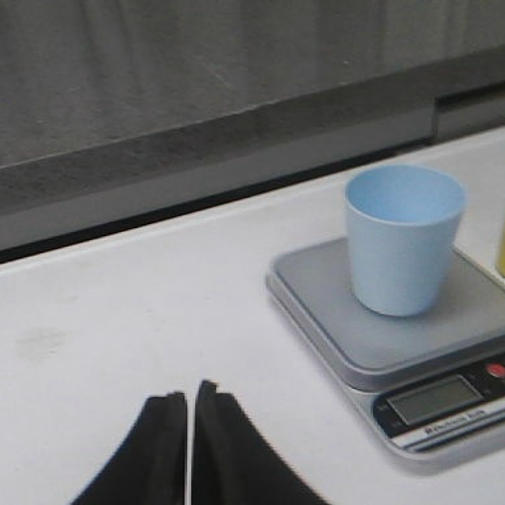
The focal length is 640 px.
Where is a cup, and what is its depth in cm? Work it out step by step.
Position in the image: (402, 207)
Edges: (405, 165), (405, 315)
Apparent size = 315 - 165 = 150 px
Actual size: about 10.2 cm
Depth = focal length * actual size / apparent size = 640 * 10.2 / 150 = 43.5 cm
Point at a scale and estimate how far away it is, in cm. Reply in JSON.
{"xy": [458, 381], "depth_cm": 41.9}
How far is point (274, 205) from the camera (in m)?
0.65
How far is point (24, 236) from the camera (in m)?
0.62
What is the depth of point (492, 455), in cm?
39.7
